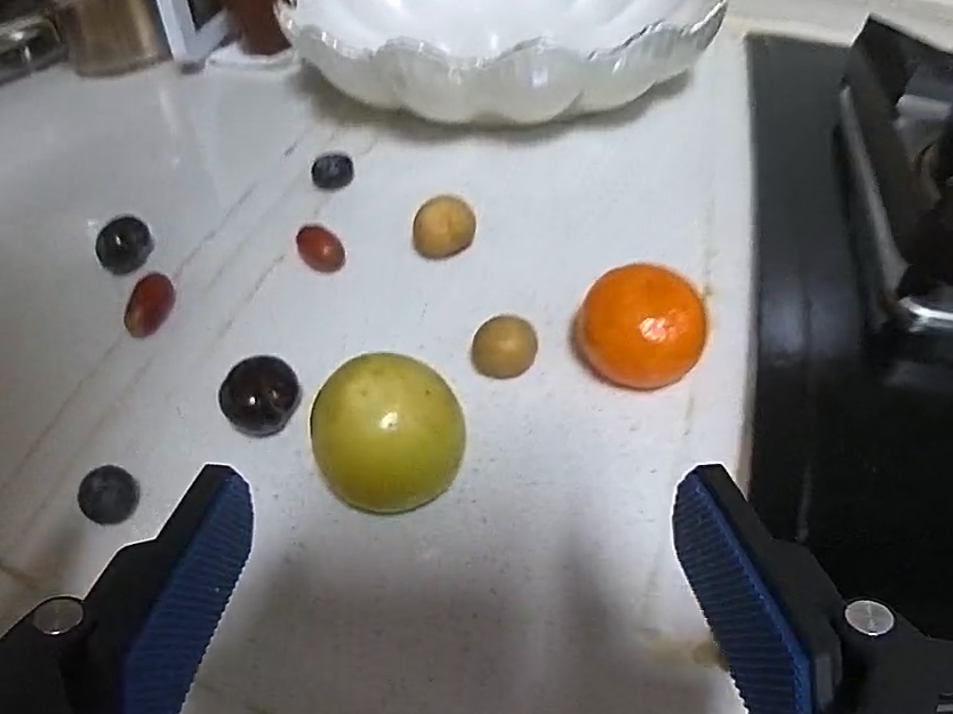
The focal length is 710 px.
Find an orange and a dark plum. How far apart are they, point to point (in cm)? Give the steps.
Orange: pixel (642, 323), depth ≈ 22.5 cm
Dark plum: pixel (259, 394), depth ≈ 23.1 cm
Difference in the image plane ≈ 13.0 cm
Depth difference = 23.1 − 22.5 = 0.6 cm
Straight-line distance = √(difference in the image plane² + depth difference²) = √(13.0² + 0.6²) = 13.0 cm
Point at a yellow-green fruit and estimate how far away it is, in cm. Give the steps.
Pixel: (387, 432)
Edges: (368, 353), (408, 512)
Size in pixels = √((408 − 368)² + (512 − 353)²) = 164 px
Actual size ≈ 4.9 cm
Distance from the camera = focal length × actual size ÷ size in pixels = 710 × 4.9 ÷ 164 = 21.2 cm
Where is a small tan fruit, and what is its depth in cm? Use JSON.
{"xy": [505, 346], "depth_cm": 24.2}
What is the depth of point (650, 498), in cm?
20.9
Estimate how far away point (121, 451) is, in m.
0.239
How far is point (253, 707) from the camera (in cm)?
16.6
